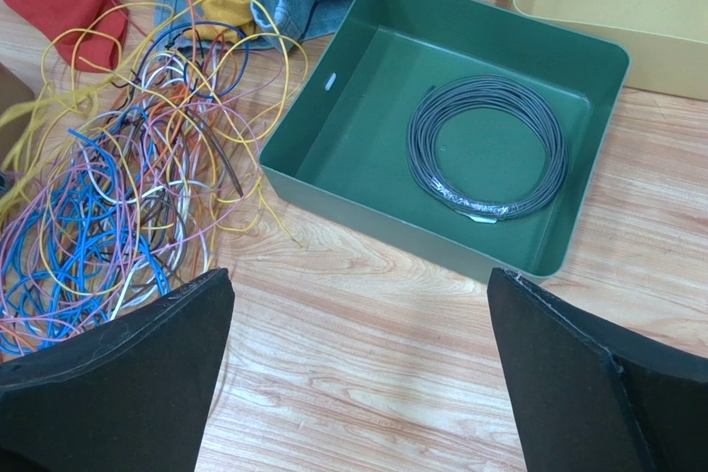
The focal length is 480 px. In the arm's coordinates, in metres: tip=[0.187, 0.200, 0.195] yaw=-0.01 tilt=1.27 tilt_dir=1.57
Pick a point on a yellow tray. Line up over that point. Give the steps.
Yellow tray: pixel (688, 15)
Going straight down, the gripper lands at: (376, 356)
Error right in the picture ≈ 0.273 m
Error up in the picture ≈ 0.281 m
Picture right, in the arm's axes = (cos(yaw), sin(yaw)) = (cos(-0.01), sin(-0.01)) = (1.000, -0.010)
Picture up, in the arm's axes = (-sin(yaw), cos(yaw)) = (0.010, 1.000)
Move = error right × picture right + error up × picture up = 0.273 × (1.000, -0.010) + 0.281 × (0.010, 1.000) = (0.276, 0.278) m
New position = tip + move = (0.187, 0.200) + (0.276, 0.278) = (0.463, 0.478) m
Length of the move = √(0.276² + 0.278²) = 0.392 m
Lined up to begin with (within 0.02 m)? 0.392 ≥ 0.02, so no
